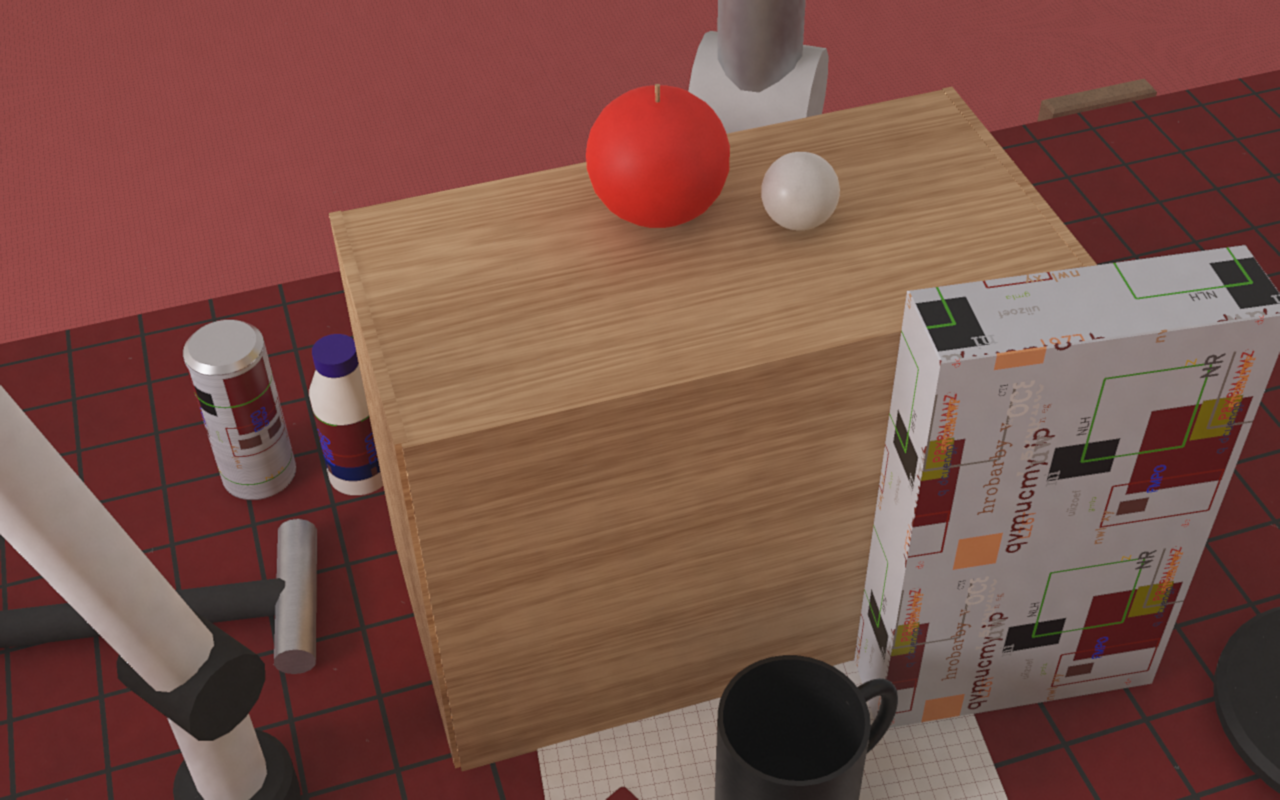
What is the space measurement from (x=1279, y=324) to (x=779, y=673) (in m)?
0.331

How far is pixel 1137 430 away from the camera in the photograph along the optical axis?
806mm

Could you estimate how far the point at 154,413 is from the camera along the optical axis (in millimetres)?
1178

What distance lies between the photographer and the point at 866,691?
88.2 cm

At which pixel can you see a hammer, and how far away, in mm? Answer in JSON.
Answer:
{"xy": [215, 605], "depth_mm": 1021}

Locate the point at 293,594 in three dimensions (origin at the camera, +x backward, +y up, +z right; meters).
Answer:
(-1.021, -0.128, -0.229)

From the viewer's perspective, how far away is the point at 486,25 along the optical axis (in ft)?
10.550

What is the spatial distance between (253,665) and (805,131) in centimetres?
44.1

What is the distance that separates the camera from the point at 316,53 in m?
3.152

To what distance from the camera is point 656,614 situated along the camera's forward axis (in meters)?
0.906

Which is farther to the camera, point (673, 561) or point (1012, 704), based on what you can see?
point (1012, 704)

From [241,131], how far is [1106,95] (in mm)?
1679

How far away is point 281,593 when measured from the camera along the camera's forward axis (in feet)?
3.363

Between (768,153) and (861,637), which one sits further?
(861,637)

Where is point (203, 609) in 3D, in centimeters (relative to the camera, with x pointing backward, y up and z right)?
(-102.1, -13.8, -28.8)

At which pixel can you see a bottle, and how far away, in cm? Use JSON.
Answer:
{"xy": [343, 417], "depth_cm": 105.9}

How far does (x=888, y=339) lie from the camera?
2.630ft

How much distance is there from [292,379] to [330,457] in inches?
5.16

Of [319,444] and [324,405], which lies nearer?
[324,405]
